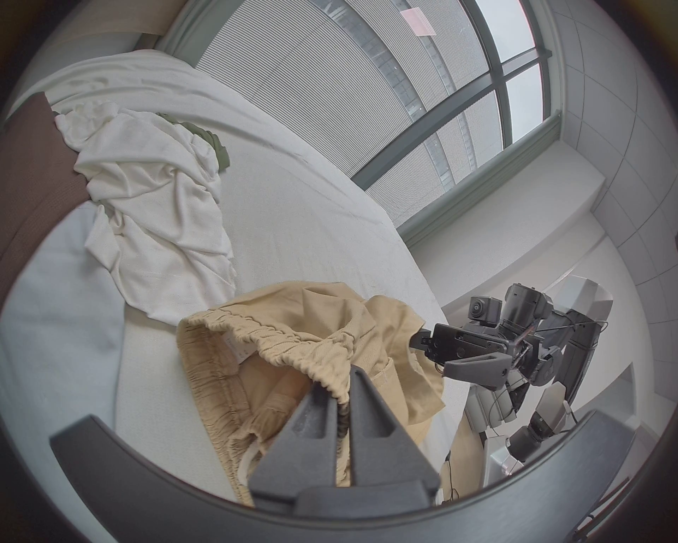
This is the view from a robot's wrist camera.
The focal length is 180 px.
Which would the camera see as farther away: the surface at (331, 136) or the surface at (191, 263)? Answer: The surface at (331, 136).
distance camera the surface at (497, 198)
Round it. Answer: 153 centimeters.
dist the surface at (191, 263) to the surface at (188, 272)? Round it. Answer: 1 centimeter.
